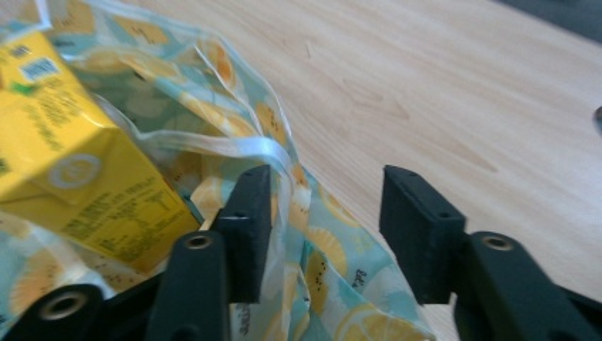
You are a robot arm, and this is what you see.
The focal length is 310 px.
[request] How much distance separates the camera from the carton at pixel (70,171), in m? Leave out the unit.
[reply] 0.097
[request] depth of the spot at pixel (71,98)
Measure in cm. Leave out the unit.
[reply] 10.0
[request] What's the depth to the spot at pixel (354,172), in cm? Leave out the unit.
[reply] 21.1
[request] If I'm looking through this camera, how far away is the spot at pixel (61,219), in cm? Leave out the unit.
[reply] 10.7
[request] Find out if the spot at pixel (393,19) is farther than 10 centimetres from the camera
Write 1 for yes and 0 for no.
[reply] 1
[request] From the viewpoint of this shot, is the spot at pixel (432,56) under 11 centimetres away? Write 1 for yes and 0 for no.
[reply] 0
